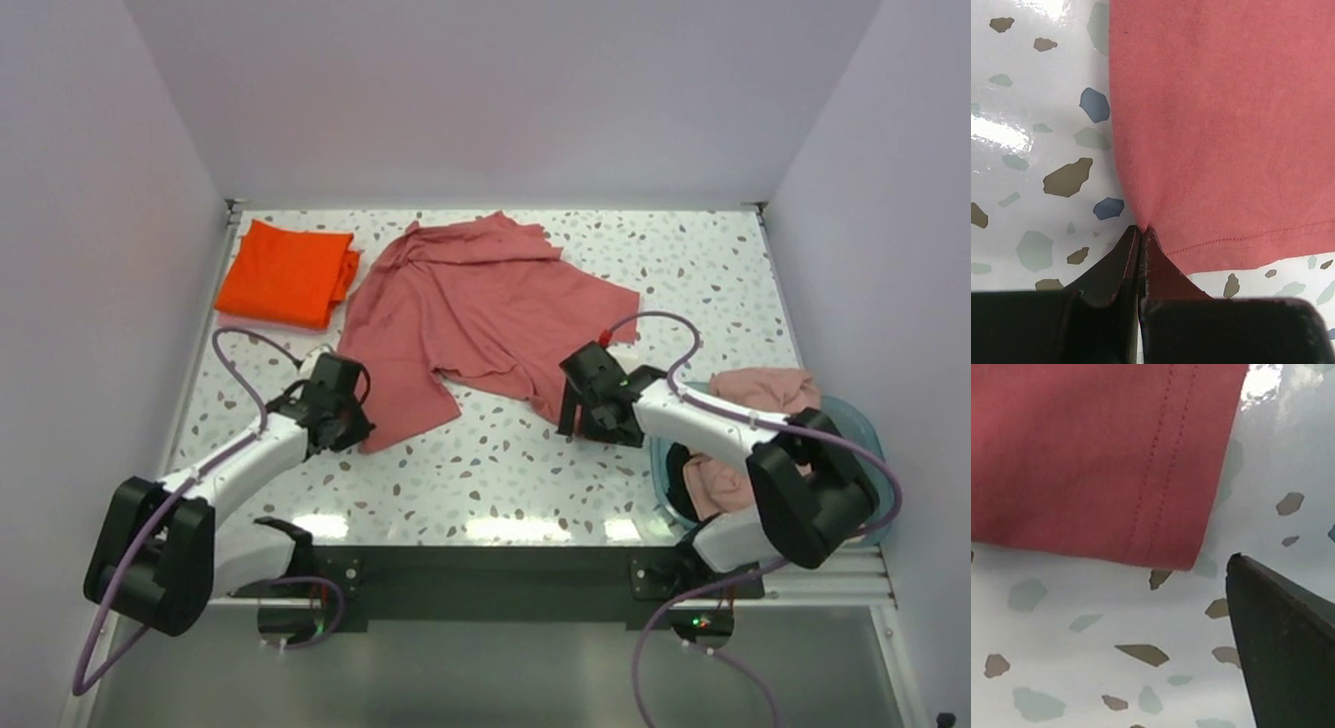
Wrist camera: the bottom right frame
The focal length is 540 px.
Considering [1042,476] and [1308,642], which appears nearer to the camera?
[1308,642]

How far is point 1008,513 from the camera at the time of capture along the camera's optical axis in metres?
0.151

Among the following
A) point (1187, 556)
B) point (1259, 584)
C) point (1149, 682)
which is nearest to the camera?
point (1259, 584)

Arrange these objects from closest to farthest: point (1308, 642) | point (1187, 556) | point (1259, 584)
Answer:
point (1308, 642) → point (1259, 584) → point (1187, 556)

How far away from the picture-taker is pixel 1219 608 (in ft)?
0.581

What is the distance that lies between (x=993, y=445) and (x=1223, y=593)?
8.4cm

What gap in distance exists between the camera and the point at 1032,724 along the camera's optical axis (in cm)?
19.6

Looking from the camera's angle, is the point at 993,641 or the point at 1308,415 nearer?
the point at 1308,415

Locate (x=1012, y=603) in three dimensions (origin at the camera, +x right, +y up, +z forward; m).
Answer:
(-0.045, -0.018, 0.168)

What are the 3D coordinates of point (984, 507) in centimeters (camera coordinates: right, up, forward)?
(-4.8, 1.1, 14.8)

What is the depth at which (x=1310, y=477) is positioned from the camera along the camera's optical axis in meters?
0.157

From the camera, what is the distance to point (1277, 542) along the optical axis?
0.166 metres

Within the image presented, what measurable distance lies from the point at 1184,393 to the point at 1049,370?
3.6 cm

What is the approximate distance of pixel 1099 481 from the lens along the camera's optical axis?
0.150 metres

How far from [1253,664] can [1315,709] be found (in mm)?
34

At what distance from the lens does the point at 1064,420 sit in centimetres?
14.0

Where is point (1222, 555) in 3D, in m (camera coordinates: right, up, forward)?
(0.021, -0.003, 0.167)

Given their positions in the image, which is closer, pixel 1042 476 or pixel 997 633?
pixel 1042 476

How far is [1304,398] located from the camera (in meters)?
0.145

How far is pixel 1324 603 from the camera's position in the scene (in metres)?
0.113

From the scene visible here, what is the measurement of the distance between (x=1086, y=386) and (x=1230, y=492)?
5.1cm

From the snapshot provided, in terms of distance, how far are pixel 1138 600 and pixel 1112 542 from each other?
2.4 cm

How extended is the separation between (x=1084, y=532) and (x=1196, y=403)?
4.9 centimetres
